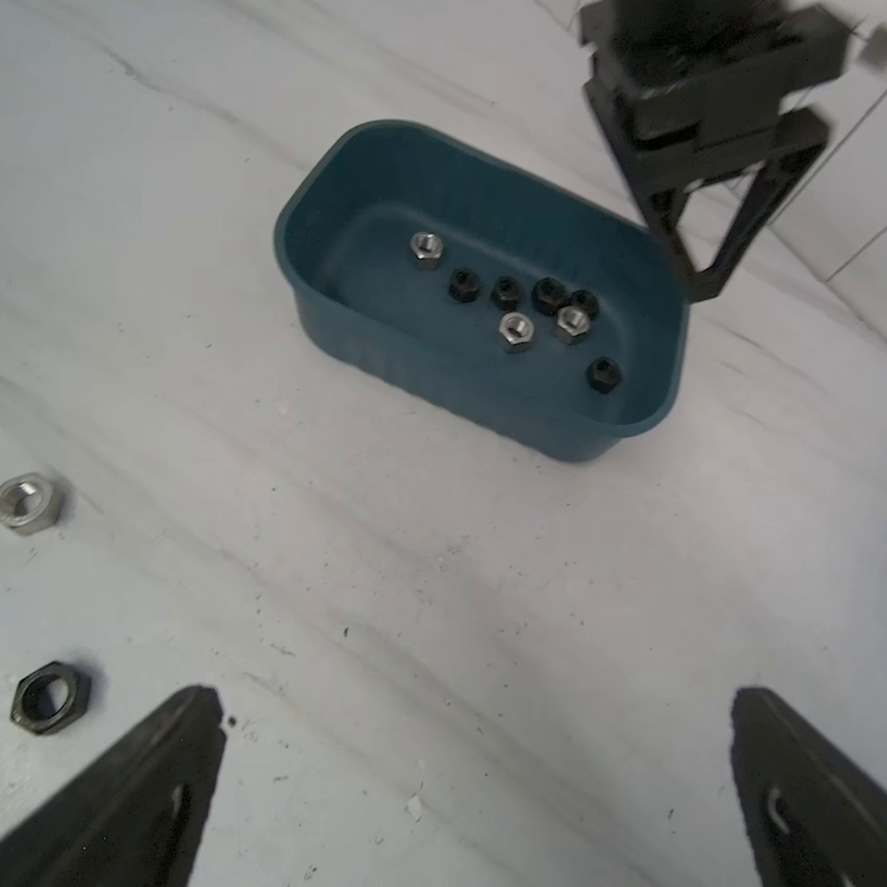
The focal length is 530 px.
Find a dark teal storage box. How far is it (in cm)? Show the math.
Pixel: (399, 180)
Endpoints: (433, 401), (536, 178)
Apparent span = √((536 - 433)² + (401 - 178)²) = 246 px
True span ≈ 17.0 cm
Distance = focal length · true span / apparent span = 530 · 17.0 / 246 = 36.6 cm
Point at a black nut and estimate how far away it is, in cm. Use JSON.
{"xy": [51, 700], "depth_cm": 22.7}
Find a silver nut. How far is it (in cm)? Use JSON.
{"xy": [24, 506], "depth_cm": 26.2}
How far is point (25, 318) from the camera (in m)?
0.308
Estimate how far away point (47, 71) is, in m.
0.405
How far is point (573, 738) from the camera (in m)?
0.269
